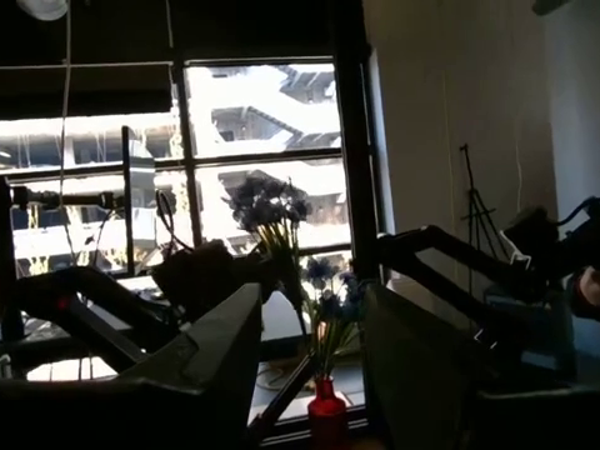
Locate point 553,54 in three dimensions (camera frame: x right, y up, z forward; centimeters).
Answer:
(178.8, 120.7, 293.7)

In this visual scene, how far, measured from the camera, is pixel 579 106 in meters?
2.843

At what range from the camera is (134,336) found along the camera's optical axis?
0.624m

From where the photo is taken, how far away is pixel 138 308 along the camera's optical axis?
61.9 cm

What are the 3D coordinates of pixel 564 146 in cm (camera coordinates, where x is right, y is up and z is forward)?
(187.2, 55.4, 294.6)

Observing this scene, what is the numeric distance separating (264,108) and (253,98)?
12.3 cm

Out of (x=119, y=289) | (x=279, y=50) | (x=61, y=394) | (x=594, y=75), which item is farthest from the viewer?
(x=279, y=50)

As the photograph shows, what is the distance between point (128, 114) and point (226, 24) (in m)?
1.068

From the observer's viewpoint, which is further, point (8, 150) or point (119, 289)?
point (8, 150)

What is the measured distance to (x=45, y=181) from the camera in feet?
9.575

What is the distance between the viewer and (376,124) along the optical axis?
11.713 ft

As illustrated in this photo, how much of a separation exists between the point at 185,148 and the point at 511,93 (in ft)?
8.476

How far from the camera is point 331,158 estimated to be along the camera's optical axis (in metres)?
3.552

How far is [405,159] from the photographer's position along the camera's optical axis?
3.519 metres

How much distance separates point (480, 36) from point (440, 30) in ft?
1.075

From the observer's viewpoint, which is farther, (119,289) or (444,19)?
(444,19)

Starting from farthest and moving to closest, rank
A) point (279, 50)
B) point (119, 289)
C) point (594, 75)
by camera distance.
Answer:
1. point (279, 50)
2. point (594, 75)
3. point (119, 289)

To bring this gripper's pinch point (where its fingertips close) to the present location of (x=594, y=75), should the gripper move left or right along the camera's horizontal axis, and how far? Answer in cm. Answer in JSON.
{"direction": "right", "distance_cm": 193.0}

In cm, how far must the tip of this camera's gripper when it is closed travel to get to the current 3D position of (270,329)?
102.1

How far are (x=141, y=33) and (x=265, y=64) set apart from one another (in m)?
0.987

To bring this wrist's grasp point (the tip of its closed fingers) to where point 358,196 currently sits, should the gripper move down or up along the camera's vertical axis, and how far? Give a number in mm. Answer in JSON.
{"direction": "up", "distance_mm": 65}

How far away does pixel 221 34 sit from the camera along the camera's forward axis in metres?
3.205

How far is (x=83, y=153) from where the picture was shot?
9.805ft

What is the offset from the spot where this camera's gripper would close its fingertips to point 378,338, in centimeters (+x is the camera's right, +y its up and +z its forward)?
(1.3, -0.6, -1.5)

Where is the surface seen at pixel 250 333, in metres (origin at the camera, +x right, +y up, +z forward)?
(-0.010, -0.022, 0.080)

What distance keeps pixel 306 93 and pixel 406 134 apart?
92.6 centimetres
